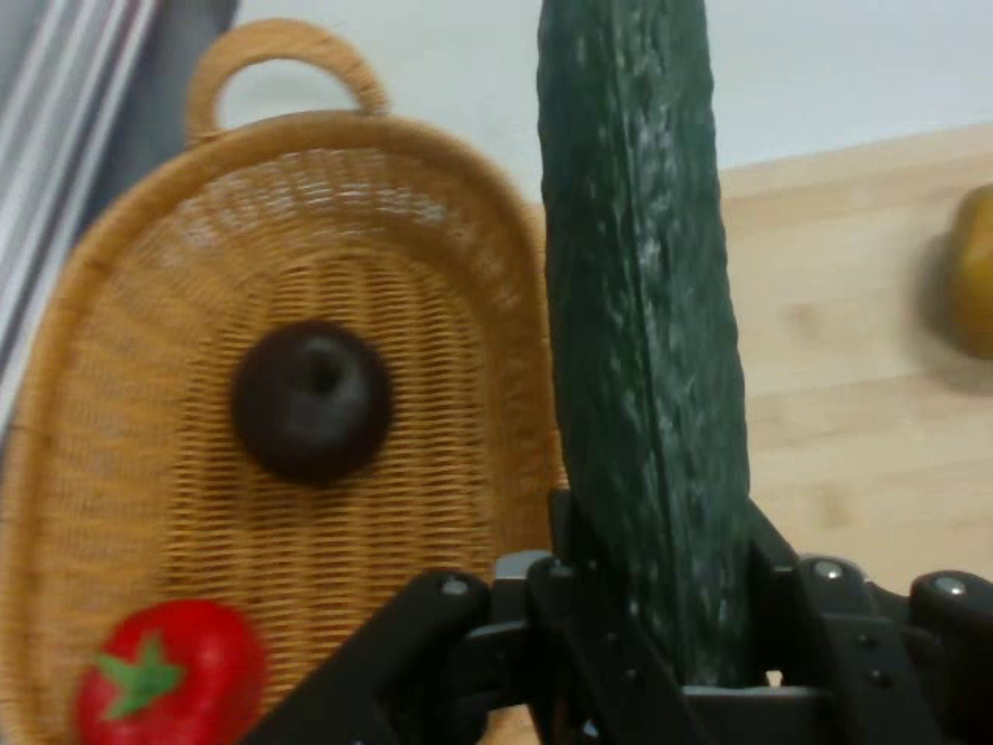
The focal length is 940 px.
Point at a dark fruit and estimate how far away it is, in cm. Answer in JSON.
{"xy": [312, 399], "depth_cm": 43.5}
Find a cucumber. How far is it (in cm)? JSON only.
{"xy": [649, 381], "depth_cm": 14.3}
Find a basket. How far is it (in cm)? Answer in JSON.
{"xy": [363, 221], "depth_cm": 53.5}
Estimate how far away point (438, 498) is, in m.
0.469
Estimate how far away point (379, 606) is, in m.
0.452
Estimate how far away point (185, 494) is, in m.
0.491
